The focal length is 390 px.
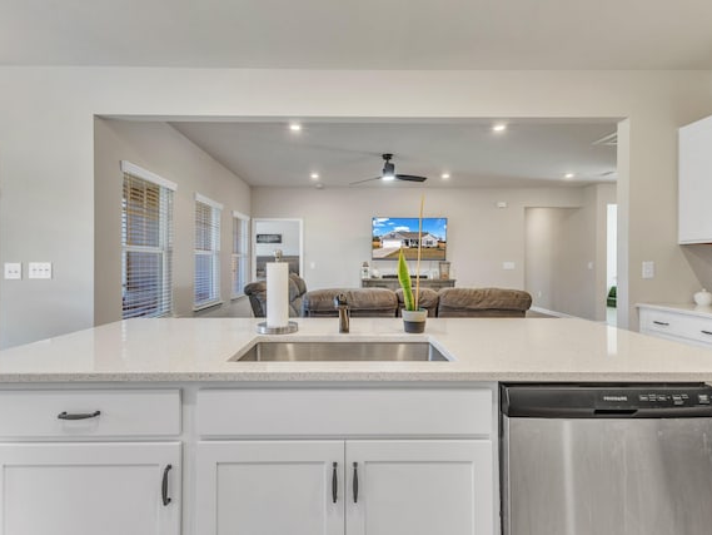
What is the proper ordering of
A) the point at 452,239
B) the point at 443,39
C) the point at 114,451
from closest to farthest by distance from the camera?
the point at 114,451, the point at 443,39, the point at 452,239

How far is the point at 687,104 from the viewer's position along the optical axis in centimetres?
283

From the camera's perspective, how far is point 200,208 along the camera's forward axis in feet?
15.6

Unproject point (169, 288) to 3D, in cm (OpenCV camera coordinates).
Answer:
(-185, 21, 386)

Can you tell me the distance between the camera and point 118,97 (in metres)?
2.69

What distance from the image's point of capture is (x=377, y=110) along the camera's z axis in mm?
2765

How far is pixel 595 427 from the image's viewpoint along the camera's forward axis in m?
1.12

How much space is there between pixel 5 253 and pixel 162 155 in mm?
1497

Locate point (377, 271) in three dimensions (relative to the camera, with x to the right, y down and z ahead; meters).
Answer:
(0.38, 0.07, 7.04)

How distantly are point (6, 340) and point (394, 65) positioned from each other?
3.26 m

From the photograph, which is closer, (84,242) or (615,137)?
(84,242)

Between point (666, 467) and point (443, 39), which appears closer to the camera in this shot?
point (666, 467)

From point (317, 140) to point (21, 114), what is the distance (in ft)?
8.21

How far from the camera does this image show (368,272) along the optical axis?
7032 mm

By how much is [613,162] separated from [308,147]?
4005 mm

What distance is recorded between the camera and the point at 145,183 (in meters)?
3.41

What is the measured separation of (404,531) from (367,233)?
20.2 ft

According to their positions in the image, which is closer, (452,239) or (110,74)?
(110,74)

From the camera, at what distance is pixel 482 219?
714 cm

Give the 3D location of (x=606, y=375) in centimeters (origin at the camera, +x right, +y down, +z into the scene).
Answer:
(70, 30, 112)

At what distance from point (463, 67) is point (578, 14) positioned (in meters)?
0.74

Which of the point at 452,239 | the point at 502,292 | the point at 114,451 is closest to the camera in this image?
the point at 114,451

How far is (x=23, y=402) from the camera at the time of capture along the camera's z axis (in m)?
1.10
